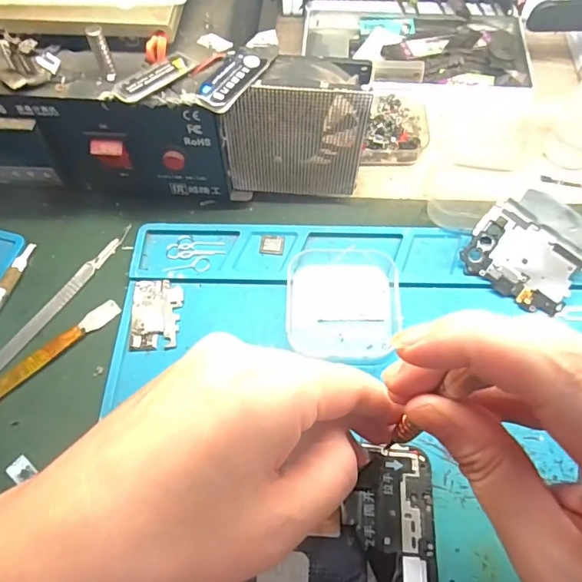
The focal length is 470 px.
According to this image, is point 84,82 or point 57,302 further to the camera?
point 57,302

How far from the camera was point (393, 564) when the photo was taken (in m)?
0.212

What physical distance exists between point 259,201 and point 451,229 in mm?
125

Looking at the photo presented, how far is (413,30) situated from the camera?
39.5 cm

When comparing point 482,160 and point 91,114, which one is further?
point 482,160

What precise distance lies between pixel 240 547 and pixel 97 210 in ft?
0.826

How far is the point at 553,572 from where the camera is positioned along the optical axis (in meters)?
0.136

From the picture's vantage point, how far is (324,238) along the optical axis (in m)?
0.300

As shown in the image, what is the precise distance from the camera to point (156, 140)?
0.870 feet

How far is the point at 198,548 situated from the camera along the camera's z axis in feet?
0.437

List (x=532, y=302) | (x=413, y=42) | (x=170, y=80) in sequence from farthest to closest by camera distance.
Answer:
1. (x=413, y=42)
2. (x=532, y=302)
3. (x=170, y=80)

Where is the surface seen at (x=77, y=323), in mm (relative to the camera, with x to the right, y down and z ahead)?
(-126, 19, 278)

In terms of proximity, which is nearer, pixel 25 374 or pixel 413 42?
pixel 25 374

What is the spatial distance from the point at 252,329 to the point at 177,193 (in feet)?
0.344

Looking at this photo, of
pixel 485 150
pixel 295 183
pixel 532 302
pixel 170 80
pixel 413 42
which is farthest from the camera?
pixel 413 42

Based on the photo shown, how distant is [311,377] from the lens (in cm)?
15.2

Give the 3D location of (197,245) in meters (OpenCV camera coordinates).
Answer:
(-0.060, -0.029, 0.302)

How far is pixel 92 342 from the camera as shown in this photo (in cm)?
27.3

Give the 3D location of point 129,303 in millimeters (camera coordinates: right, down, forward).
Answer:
(-96, 8, 281)

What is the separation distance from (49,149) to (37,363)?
122 millimetres

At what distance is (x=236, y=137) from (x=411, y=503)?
214mm

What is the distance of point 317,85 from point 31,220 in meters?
0.206

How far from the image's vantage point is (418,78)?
36.6cm
